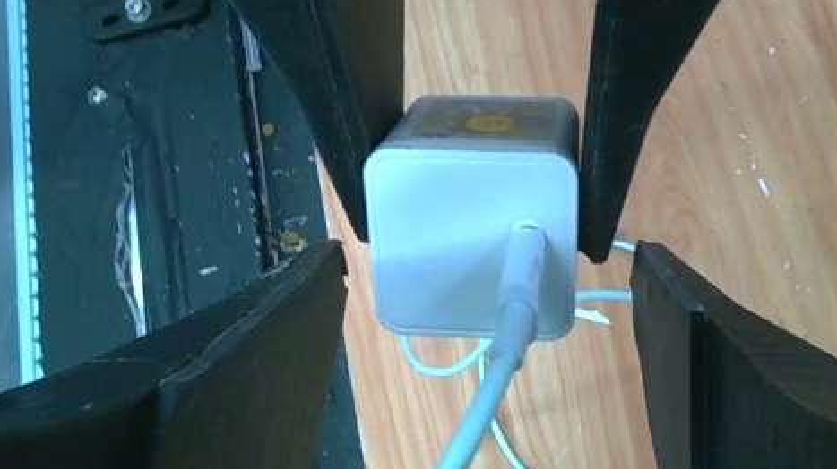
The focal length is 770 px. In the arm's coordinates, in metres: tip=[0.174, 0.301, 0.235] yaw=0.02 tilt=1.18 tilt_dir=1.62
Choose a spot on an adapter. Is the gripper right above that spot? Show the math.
Adapter: pixel (474, 165)
Where the gripper would land: (485, 261)
Error right in the picture ~ 0.003 m
Error up in the picture ~ 0.007 m
Picture right, in the arm's axes = (cos(yaw), sin(yaw)) = (cos(0.02), sin(0.02)) = (1.000, 0.020)
Picture up, in the arm's axes = (-sin(yaw), cos(yaw)) = (-0.020, 1.000)
Move = error right * picture right + error up * picture up = 0.003 * (1.000, 0.020) + 0.007 * (-0.020, 1.000) = (0.003, 0.007) m
New position = tip + move = (0.174, 0.301) + (0.003, 0.007) = (0.177, 0.308) m
Distance to move = sqrt(0.003**2 + 0.007**2) = 0.008 m
Lined up (within 0.02 m)? 0.008 < 0.02, so yes
